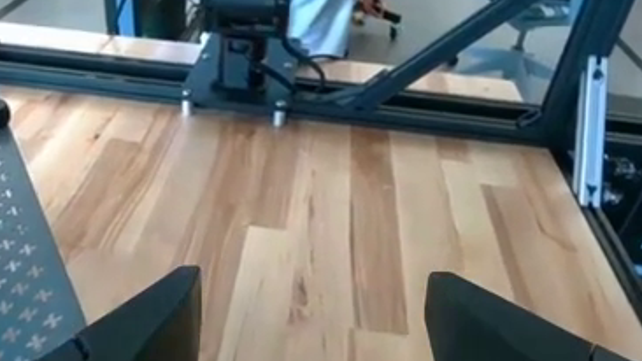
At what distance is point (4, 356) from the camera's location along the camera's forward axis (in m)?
0.208

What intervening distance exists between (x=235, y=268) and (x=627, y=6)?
47.6 cm

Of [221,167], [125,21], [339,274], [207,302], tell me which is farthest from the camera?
[125,21]

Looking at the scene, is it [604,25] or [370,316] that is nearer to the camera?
[370,316]

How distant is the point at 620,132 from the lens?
0.729m

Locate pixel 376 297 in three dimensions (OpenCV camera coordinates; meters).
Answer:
(0.043, 0.094, 0.462)

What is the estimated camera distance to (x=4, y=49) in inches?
28.39

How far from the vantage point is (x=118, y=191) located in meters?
0.534

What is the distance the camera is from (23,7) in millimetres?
3226

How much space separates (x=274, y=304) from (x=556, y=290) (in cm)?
24.3

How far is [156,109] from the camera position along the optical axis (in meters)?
0.680

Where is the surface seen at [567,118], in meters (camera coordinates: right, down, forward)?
(0.281, -0.071, 0.687)

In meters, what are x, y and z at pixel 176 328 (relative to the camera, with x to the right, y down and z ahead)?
(-0.021, 0.022, 0.081)

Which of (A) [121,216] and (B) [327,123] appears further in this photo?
(B) [327,123]

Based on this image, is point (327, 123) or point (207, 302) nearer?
point (207, 302)

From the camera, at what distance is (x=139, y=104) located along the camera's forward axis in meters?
0.687

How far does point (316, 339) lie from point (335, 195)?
18.9 centimetres

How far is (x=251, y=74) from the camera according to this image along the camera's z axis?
2.225 feet

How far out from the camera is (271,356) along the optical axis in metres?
0.397

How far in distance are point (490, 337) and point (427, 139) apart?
0.626 metres

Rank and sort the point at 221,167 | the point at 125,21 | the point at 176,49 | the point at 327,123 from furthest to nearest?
the point at 125,21, the point at 176,49, the point at 327,123, the point at 221,167

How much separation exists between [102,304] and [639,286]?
1.488ft

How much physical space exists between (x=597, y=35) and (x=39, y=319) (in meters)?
0.610
